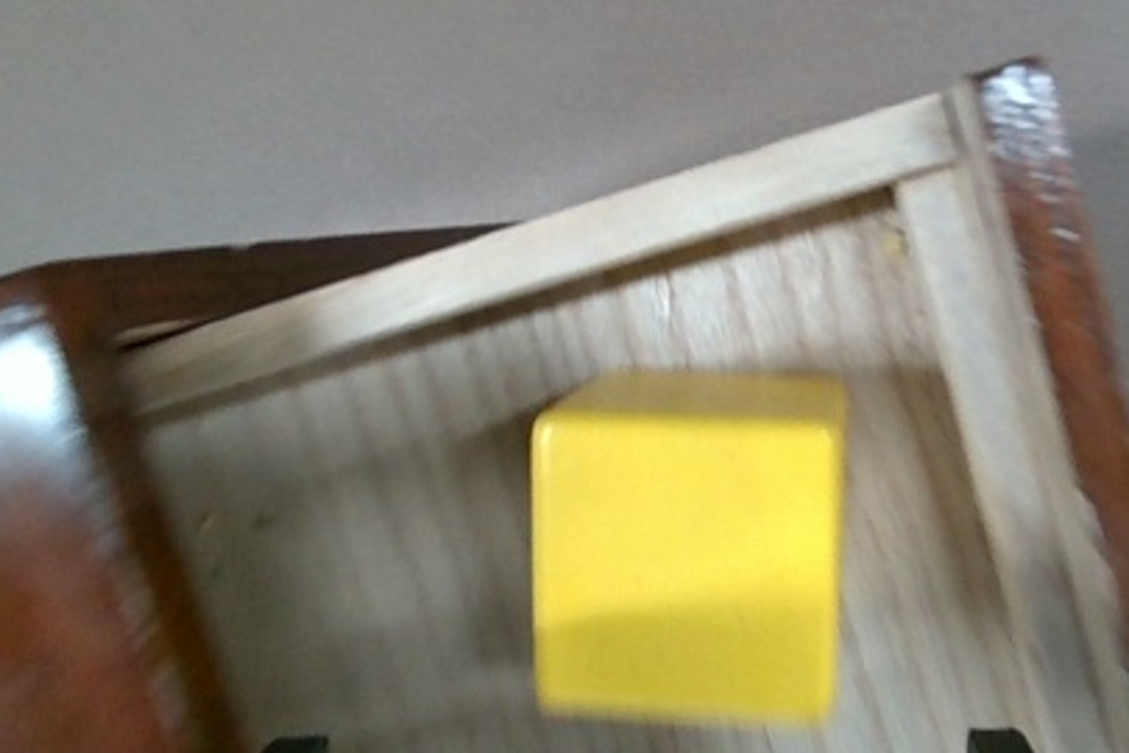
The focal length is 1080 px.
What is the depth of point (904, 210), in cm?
14.8
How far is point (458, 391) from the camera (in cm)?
19.6
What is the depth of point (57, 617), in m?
0.14
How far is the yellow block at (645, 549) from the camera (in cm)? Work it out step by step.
Real size ≈ 4.4 cm
Opposite edges: (531, 549), (843, 549)
Size in the image = 843 - 531 = 312 px
Distance = focal length · real size / size in the image = 1080 · 4.4 / 312 = 15.2 cm
